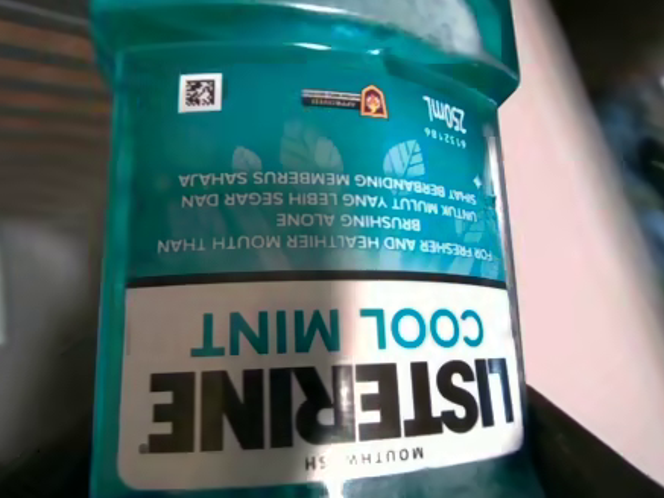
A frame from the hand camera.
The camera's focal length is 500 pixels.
Of the surface at <511, 134> and the surface at <207, 49>, which one is farther from the camera?

surface at <511, 134>

Compare the surface at <657, 15> with the surface at <160, 321>: which one is closer to the camera?

surface at <160, 321>

How far away from the viewer does the surface at <313, 181> sit? (in centimetres) Number only.

7.3

how far the surface at <313, 181> from the surface at <605, 363>
(in centimetres) Number only.

52.8

What's the 3D distance the surface at <160, 321> to the surface at <353, 267>? (in centimetres) Number only.

2.8

camera to the surface at <353, 267> distance pls
(in centimetres) Number only.

7.1

